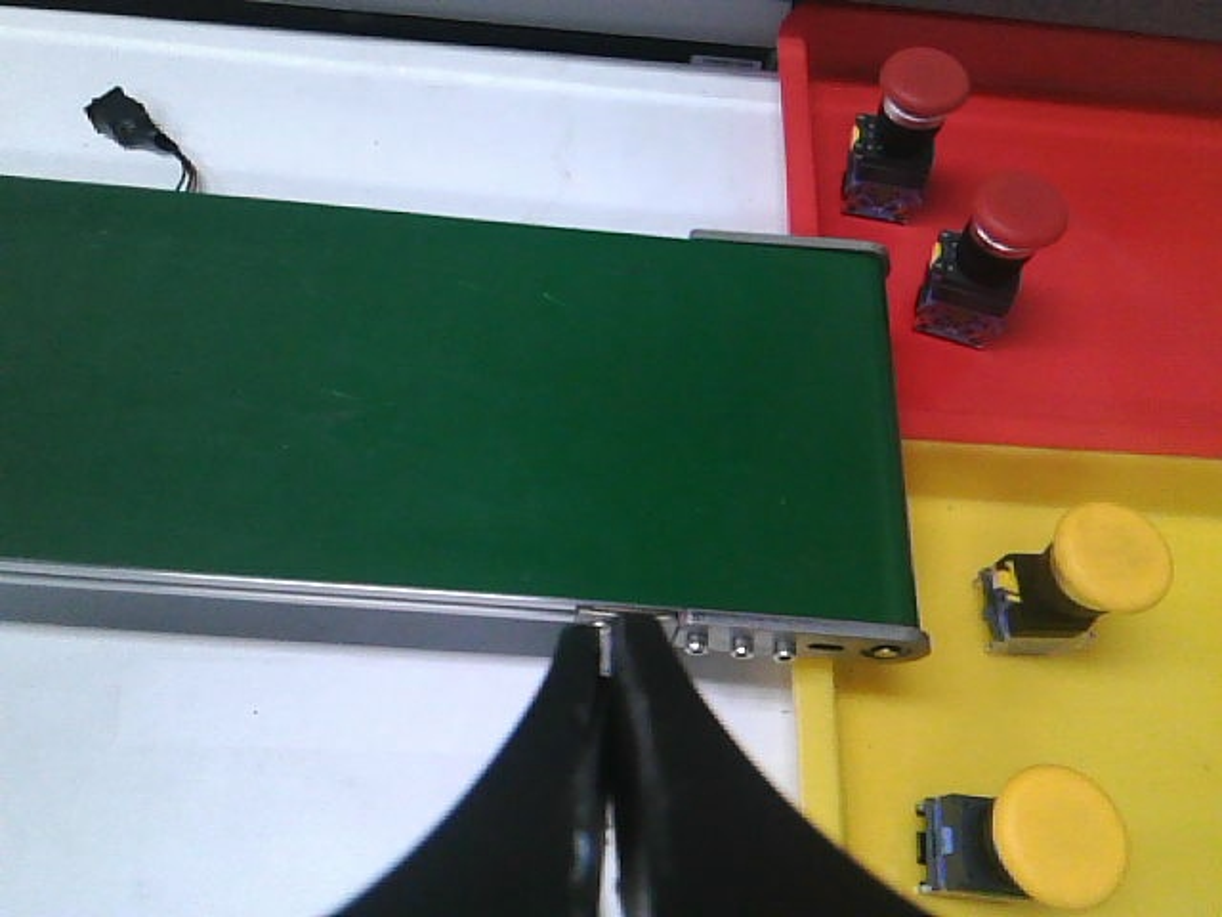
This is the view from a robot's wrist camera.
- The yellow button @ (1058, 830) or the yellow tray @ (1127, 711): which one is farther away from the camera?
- The yellow tray
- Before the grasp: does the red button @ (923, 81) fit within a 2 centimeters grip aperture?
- No
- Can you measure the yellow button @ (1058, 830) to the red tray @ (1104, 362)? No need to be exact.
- 24 centimeters
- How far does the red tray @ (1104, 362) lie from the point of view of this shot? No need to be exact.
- 43 centimeters
